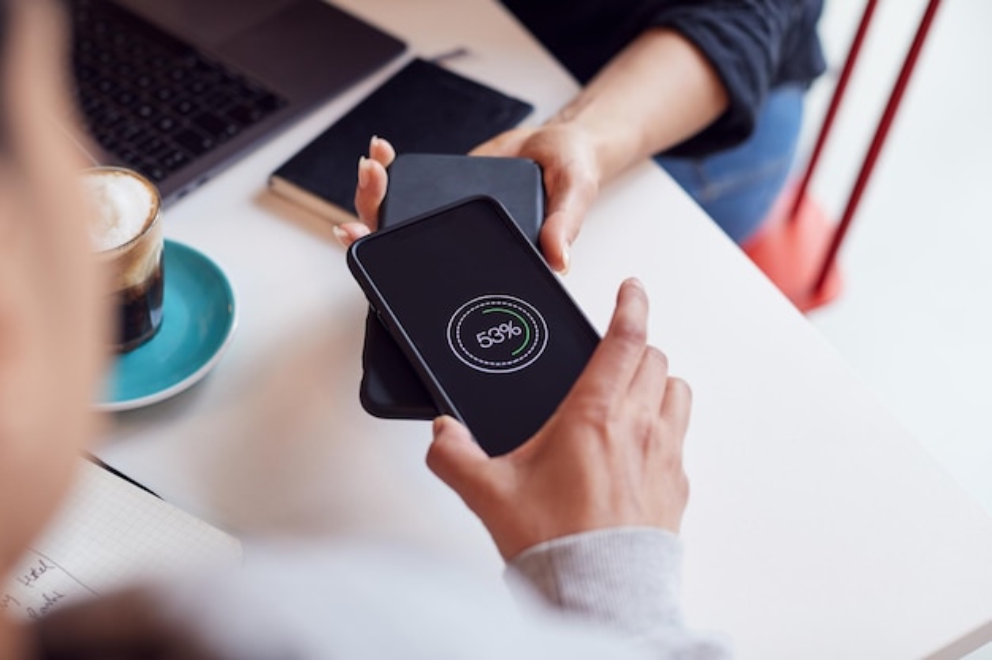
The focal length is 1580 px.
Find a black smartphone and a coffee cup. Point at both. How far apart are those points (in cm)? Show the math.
Black smartphone: pixel (414, 202), depth ≈ 84.2 cm
Coffee cup: pixel (129, 249), depth ≈ 77.8 cm
Gap in the image plane ≈ 14.0 cm
Depth gap = 84.2 − 77.8 = 6.4 cm
Distance = √(gap in the image plane² + depth gap²) = √(14.0² + 6.4²) = 15.4 cm
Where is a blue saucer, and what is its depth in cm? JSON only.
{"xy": [176, 333], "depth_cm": 84.8}
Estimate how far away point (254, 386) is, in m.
0.83
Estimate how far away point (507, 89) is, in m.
1.00
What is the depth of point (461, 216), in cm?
81.8
